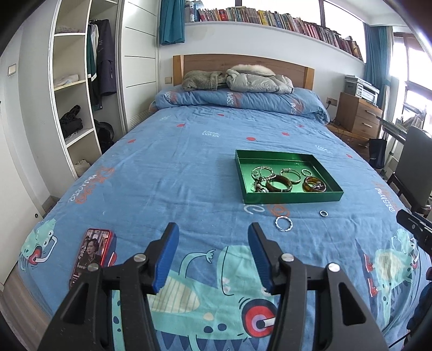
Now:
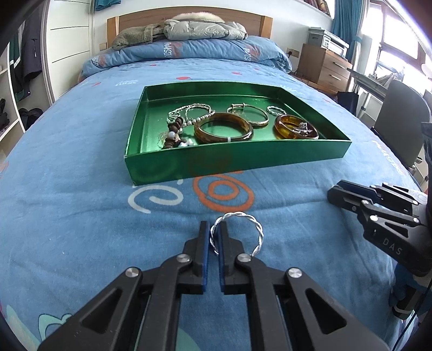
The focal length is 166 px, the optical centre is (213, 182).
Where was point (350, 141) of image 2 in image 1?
[343, 192]
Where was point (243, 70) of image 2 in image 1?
[290, 128]
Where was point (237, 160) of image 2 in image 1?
[284, 199]
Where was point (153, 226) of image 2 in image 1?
[254, 218]
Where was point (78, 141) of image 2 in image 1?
[200, 175]
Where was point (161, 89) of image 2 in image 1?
[244, 153]
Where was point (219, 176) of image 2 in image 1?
[277, 204]
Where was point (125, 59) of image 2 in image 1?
[194, 101]
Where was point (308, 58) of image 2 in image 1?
[345, 107]
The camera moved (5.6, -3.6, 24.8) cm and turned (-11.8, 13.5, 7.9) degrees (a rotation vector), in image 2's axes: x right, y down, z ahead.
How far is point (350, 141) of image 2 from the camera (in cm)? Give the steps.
Same point in image 1: (343, 192)
Lens distortion: too large to triangulate
Depth ≈ 18.3 cm
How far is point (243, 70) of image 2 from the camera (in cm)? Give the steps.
Same point in image 1: (290, 128)
Lens distortion: too large to triangulate
Depth ≈ 62.6 cm
